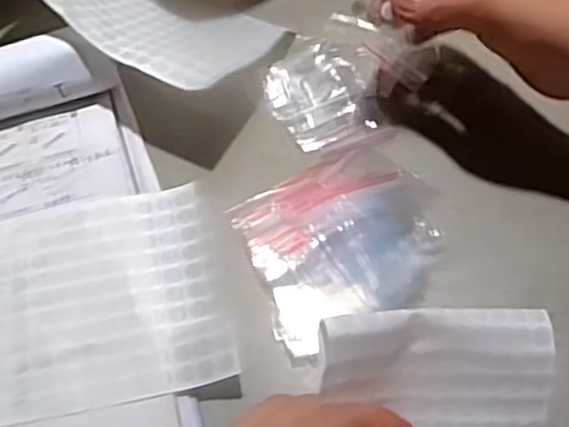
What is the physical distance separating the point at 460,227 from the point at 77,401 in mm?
237

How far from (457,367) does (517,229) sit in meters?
0.132

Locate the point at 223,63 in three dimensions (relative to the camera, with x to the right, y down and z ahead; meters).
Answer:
(-0.037, -0.093, 0.441)

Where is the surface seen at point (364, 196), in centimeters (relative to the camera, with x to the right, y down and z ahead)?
(5.0, -1.0, 42.2)

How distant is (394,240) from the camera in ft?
1.338

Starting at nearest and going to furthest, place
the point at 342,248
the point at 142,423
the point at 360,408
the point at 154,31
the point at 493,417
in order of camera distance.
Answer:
1. the point at 360,408
2. the point at 493,417
3. the point at 142,423
4. the point at 342,248
5. the point at 154,31

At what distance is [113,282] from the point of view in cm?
40.2

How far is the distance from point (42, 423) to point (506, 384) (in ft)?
0.773

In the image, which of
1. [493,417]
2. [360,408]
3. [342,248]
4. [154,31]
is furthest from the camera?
[154,31]

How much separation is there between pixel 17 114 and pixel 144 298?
15.3cm

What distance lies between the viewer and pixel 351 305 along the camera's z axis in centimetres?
38.7

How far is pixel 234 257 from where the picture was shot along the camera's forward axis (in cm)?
40.3

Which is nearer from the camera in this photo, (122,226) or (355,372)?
(355,372)

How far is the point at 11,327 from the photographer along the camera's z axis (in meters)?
0.391

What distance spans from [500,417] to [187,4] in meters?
0.360

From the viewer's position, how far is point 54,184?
435 millimetres

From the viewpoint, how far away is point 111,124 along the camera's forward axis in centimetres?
45.4

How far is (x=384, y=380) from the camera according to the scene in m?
0.300

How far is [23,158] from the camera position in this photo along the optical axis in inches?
17.50

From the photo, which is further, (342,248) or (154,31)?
(154,31)

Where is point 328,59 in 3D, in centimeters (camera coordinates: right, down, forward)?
(3.1, -10.6, 48.0)

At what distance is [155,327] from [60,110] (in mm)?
165
